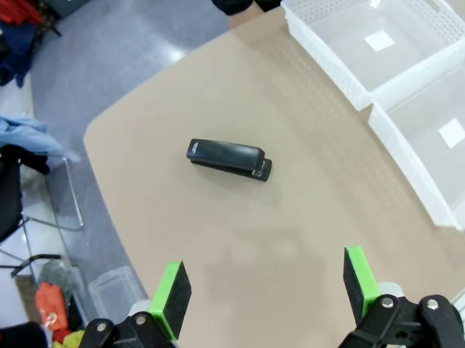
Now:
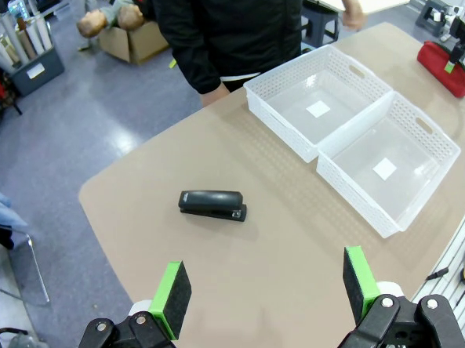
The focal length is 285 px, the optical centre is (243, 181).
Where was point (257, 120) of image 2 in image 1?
[299, 48]
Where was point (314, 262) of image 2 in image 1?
[346, 245]
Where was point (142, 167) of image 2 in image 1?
[153, 103]
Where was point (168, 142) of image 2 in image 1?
[186, 72]
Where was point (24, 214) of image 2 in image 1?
[62, 136]
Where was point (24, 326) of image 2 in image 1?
[58, 250]
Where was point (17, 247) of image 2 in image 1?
[54, 170]
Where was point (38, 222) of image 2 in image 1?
[75, 144]
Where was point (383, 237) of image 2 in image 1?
[434, 224]
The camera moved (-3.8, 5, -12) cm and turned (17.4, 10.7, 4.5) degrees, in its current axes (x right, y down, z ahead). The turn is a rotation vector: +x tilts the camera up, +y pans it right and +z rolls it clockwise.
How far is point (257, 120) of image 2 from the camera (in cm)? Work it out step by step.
Same point in image 1: (299, 48)
Lens distortion: too large to triangulate
Depth ≈ 62.8 cm
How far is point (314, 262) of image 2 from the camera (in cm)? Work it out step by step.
Same point in image 1: (346, 245)
Lens distortion: too large to triangulate
Depth ≈ 47.1 cm
